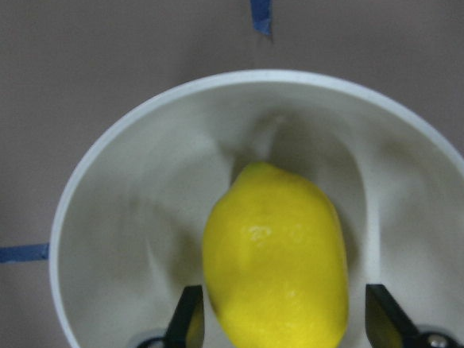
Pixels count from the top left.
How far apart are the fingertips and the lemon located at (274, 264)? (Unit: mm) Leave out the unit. 34
